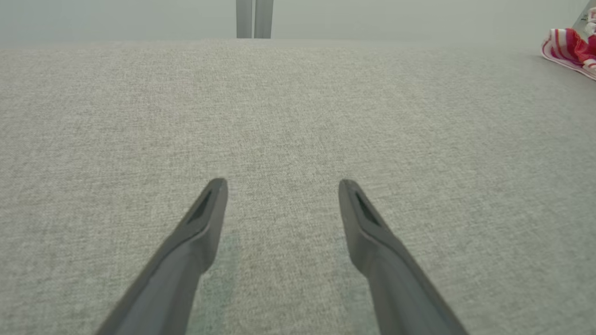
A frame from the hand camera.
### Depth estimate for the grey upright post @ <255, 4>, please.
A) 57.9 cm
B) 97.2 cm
A

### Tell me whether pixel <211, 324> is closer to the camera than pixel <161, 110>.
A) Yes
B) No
A

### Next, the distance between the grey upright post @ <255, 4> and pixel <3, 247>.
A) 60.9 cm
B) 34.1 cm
A

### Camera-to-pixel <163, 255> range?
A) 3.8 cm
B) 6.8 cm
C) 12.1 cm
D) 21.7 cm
B

